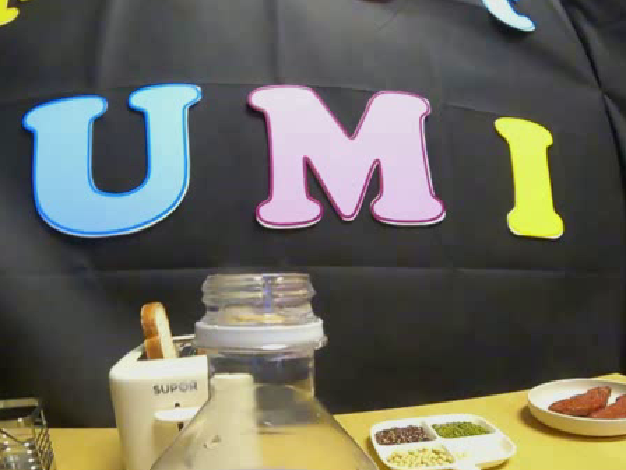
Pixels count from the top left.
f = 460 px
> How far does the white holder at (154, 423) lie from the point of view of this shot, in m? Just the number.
0.320
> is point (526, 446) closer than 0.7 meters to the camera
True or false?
True
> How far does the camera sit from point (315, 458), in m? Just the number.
0.092
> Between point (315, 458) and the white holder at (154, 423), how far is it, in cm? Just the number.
28.4
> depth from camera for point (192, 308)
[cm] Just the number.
69.9
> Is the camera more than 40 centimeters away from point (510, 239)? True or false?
True
